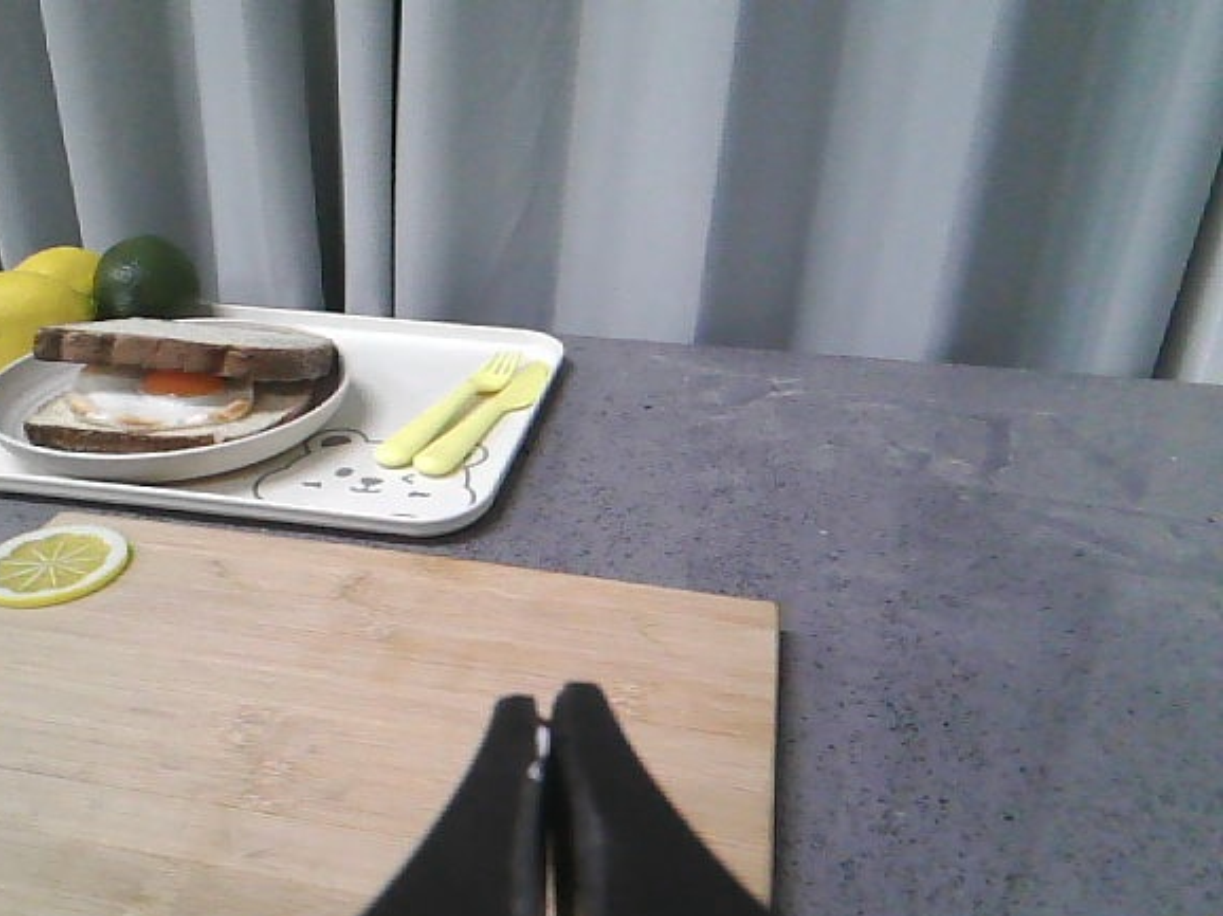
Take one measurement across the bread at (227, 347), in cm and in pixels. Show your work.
Real span ≈ 15.6 cm
Endpoints: (39, 332), (335, 357)
Apparent span = √((335 − 39)² + (357 − 332)²) = 297 px
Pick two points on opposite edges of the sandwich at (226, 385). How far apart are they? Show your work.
Real span ≈ 14.5 cm
Endpoints: (70, 385), (337, 385)
Apparent span = 337 − 70 = 267 px
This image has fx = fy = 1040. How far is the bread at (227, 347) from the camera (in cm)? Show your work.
Depth = focal length × real span ÷ apparent span = 1040 × 15.6 ÷ 297 = 54.6 cm
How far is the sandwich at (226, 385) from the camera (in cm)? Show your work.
Depth = focal length × real span ÷ apparent span = 1040 × 14.5 ÷ 267 = 56.5 cm
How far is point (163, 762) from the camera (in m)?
0.343
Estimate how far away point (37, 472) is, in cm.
54.5
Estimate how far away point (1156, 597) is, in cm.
46.5
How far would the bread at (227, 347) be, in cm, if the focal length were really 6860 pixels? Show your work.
Depth = focal length × real span ÷ apparent span = 6860 × 15.6 ÷ 297 = 360.3 cm
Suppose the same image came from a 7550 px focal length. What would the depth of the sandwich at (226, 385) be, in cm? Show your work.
Depth = focal length × real span ÷ apparent span = 7550 × 14.5 ÷ 267 = 410.0 cm
